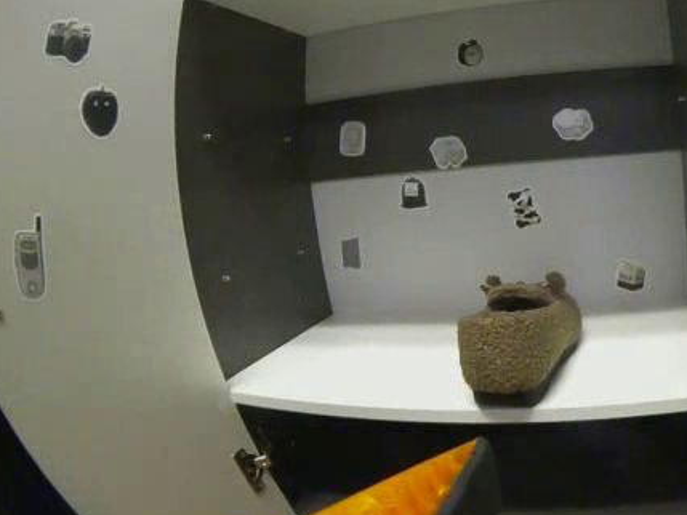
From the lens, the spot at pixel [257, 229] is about 0.634 meters away.
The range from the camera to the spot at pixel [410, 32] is 0.660 meters.
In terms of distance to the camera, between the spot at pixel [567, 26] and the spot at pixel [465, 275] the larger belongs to the spot at pixel [465, 275].
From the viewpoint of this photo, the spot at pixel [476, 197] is 0.663 meters away.
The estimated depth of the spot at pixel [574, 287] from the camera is 0.630 meters.
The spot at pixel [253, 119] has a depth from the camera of 0.624 meters.
